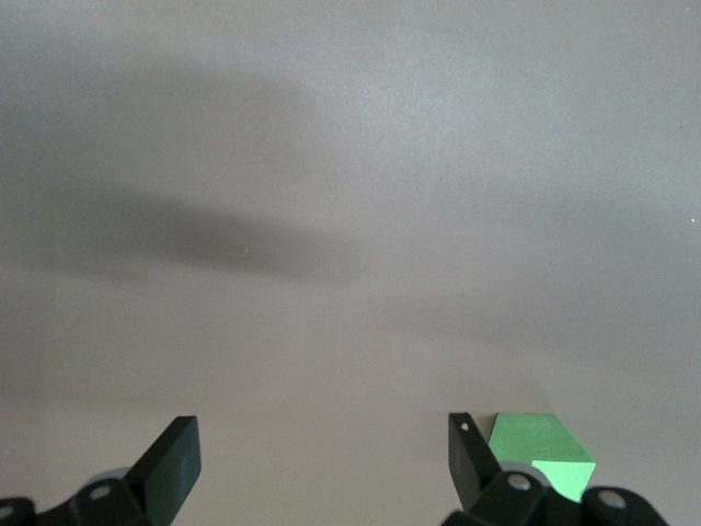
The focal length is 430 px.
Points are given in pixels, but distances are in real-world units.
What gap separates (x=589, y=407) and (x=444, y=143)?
295 millimetres

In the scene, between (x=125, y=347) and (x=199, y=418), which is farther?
(x=199, y=418)

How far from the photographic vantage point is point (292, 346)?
0.338 metres

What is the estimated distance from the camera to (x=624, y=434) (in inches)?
16.63

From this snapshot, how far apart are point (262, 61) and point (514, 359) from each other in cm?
30.9

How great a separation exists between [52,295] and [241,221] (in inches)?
5.72

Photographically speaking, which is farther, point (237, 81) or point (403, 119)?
point (403, 119)

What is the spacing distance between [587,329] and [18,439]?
1.582ft

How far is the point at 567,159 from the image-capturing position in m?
0.311

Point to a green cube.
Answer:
(541, 447)

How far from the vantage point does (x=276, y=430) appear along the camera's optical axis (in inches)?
14.37

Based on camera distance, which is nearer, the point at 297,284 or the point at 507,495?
the point at 507,495

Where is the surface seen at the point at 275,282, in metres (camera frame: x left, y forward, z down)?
(0.058, 0.317, 0.013)

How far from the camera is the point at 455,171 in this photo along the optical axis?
0.304 metres

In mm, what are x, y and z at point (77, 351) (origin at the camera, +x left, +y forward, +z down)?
(207, 316, 65)

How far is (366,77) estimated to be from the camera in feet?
0.900

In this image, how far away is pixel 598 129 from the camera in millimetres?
306

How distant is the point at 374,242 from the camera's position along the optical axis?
316 millimetres
